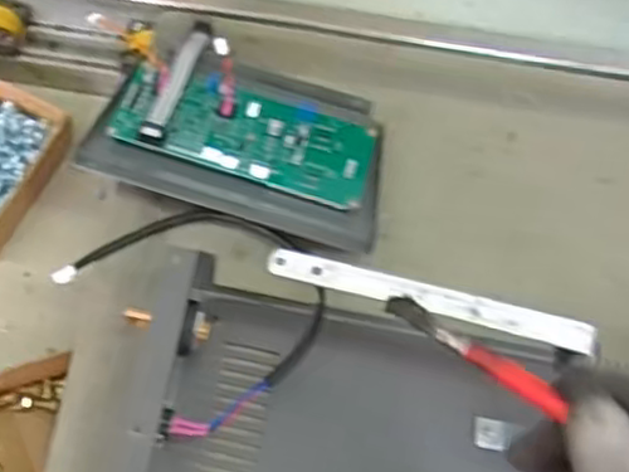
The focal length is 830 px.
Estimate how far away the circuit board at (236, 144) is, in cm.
64.6
